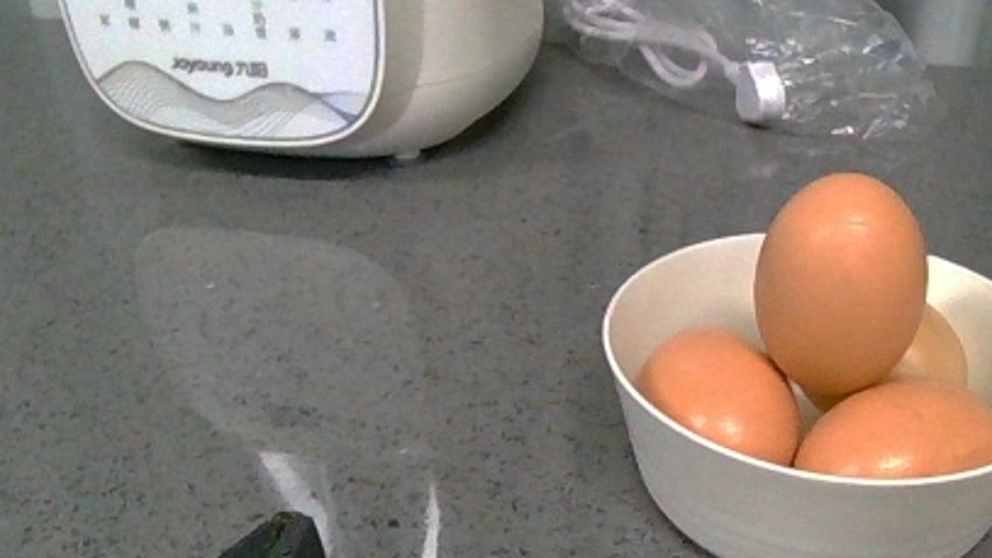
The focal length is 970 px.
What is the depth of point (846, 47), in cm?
51.7
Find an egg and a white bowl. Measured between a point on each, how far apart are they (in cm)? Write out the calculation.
Egg: pixel (708, 381), depth ≈ 24.4 cm
White bowl: pixel (795, 527), depth ≈ 21.7 cm
Offset in the image plane ≈ 3.6 cm
Depth offset = 24.4 − 21.7 = 2.7 cm
Distance = √(offset in the image plane² + depth offset²) = √(3.6² + 2.7²) = 4.5 cm
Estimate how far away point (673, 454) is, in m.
0.226
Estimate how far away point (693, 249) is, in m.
0.292
